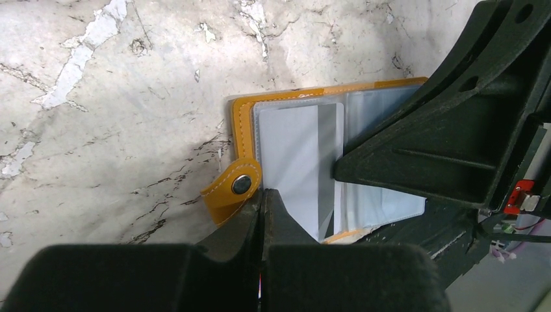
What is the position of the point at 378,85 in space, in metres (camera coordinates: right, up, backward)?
(0.067, 0.049, -0.187)

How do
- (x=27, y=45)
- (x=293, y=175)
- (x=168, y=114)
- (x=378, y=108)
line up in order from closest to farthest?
(x=27, y=45), (x=168, y=114), (x=293, y=175), (x=378, y=108)

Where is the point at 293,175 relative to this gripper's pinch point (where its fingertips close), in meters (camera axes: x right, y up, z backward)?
(0.016, 0.009, -0.010)

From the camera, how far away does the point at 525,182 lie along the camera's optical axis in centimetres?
13.6

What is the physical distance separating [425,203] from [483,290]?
0.232m

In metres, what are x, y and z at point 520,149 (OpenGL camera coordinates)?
(0.116, 0.005, -0.133)

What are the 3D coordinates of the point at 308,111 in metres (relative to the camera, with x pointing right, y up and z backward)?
(0.016, 0.026, -0.154)

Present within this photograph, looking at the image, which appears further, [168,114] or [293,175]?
[293,175]

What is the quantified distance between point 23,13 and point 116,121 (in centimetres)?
4.3

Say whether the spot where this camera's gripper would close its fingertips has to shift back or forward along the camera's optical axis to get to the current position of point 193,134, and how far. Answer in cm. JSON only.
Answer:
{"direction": "back", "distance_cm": 1.9}

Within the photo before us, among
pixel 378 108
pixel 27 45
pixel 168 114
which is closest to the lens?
pixel 27 45

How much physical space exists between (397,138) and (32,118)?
162mm

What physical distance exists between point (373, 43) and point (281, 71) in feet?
0.245

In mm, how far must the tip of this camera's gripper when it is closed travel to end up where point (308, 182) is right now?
29

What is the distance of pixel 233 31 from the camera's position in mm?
131

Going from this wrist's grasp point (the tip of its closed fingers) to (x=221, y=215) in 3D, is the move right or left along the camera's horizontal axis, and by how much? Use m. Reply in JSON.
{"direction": "left", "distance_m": 0.020}

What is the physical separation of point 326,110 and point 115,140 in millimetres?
106

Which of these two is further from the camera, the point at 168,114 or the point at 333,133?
the point at 333,133

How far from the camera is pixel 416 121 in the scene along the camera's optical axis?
0.146 m

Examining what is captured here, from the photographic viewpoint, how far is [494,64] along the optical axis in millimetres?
125

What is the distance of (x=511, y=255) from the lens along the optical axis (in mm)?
382

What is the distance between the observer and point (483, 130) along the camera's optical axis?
0.146 m

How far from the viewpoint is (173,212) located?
0.434ft

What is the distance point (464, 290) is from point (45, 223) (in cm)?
41.8

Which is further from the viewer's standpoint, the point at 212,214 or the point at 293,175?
the point at 293,175

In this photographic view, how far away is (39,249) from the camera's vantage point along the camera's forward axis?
0.107 meters

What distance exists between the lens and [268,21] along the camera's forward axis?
0.139m
